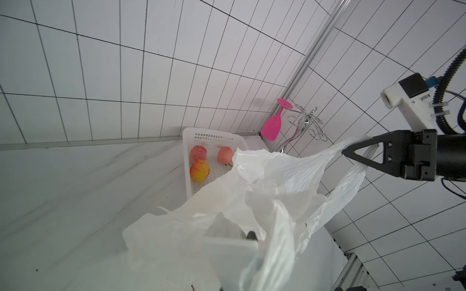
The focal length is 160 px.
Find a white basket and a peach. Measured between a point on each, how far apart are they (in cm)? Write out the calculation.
White basket: at (211, 138), depth ≈ 67.2 cm
Peach: at (225, 153), depth ≈ 66.3 cm
Offset in the image plane ≈ 8.2 cm
Depth offset = 67.2 − 66.3 = 0.9 cm
Distance = √(offset in the image plane² + depth offset²) = √(8.2² + 0.9²) = 8.2 cm
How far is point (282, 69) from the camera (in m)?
0.765
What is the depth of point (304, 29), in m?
0.668
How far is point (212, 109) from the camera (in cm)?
71.9
